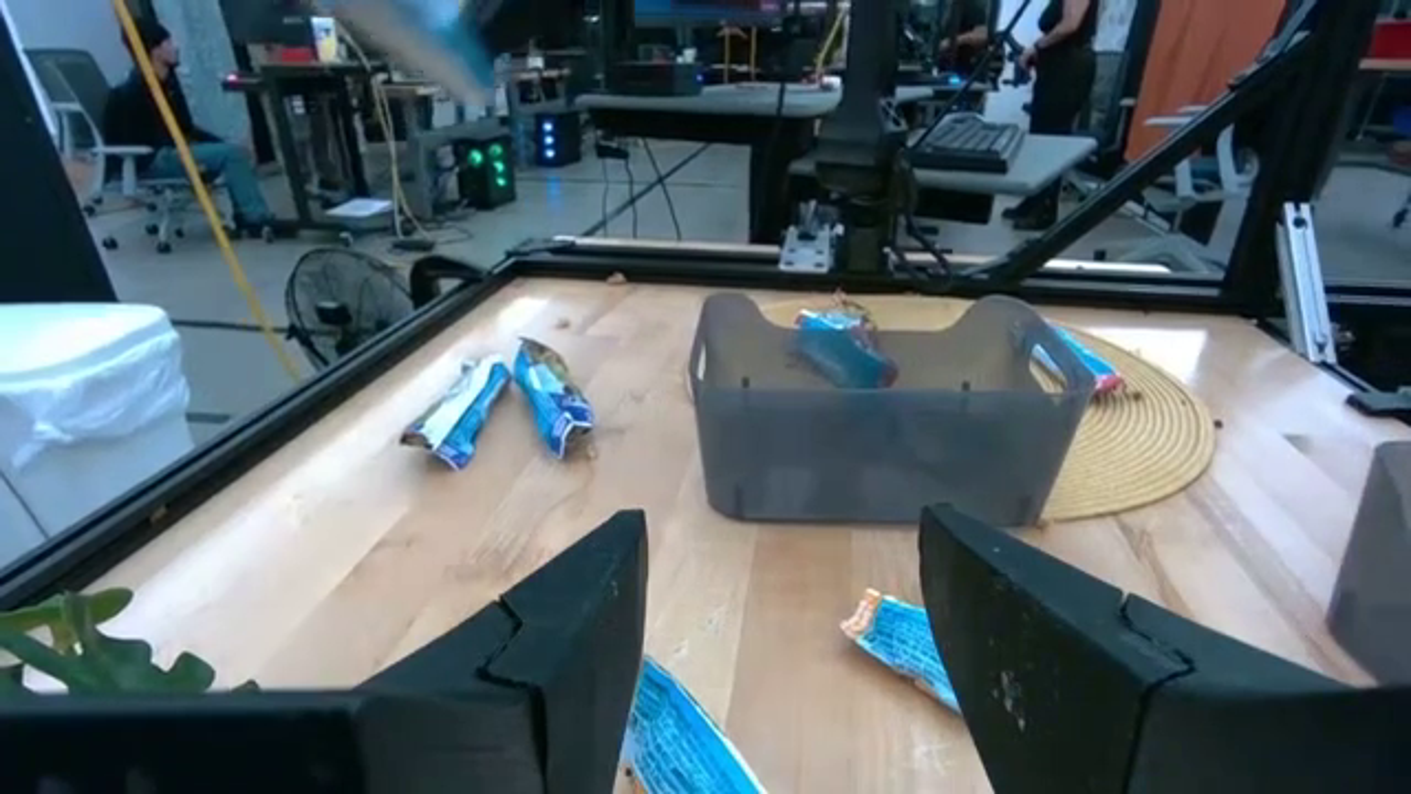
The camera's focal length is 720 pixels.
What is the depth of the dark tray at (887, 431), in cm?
33.6
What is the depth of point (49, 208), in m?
1.841
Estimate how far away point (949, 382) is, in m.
0.448
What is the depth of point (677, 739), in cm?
22.4
